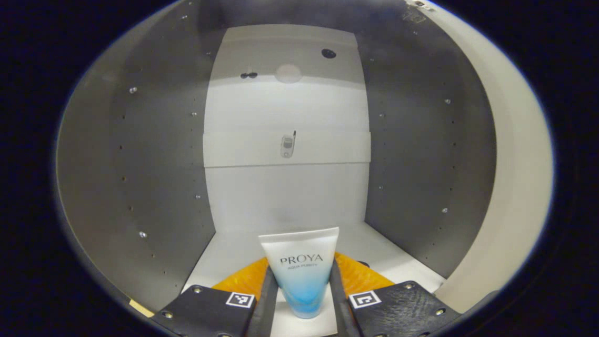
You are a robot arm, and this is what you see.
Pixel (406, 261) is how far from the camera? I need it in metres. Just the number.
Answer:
0.197
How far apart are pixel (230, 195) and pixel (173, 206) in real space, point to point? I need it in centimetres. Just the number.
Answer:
14.3
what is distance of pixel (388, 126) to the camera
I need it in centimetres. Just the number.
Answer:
29.0
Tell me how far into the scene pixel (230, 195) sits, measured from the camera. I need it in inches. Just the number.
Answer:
12.7
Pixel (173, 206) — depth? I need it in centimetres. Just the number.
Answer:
18.4
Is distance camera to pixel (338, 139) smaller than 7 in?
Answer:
no
